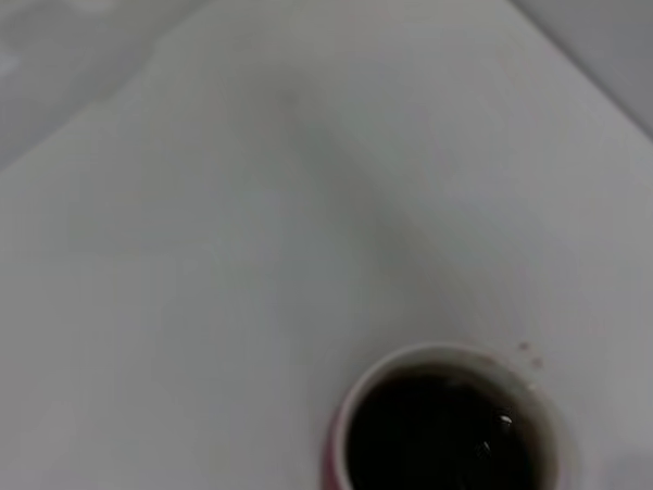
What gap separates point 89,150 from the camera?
39.0 centimetres

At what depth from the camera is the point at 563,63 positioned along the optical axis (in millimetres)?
423

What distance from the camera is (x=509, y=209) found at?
1.215 ft

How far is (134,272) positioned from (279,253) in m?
0.077

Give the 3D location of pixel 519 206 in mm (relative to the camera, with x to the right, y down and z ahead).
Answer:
(109, -22, 371)

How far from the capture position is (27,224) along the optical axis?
14.41 inches

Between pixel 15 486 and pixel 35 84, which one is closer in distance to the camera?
pixel 15 486

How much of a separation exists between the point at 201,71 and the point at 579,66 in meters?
0.241

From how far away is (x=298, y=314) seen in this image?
340 mm

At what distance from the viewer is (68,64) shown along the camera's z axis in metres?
0.421

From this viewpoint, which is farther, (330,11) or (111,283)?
(330,11)

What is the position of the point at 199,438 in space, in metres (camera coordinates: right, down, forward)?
(-0.059, 0.091, 0.310)

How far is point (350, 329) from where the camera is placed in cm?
33.6

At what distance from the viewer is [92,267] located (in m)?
0.353

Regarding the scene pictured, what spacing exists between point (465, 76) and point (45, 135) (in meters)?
0.258

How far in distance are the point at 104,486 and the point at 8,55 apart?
0.278 metres

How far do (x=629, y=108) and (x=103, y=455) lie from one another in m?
0.351

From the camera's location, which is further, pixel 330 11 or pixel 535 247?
pixel 330 11

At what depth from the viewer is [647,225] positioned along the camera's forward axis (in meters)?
0.364

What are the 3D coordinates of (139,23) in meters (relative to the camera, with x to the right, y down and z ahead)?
(-0.122, -0.145, 0.439)

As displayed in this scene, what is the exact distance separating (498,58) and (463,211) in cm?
12.1
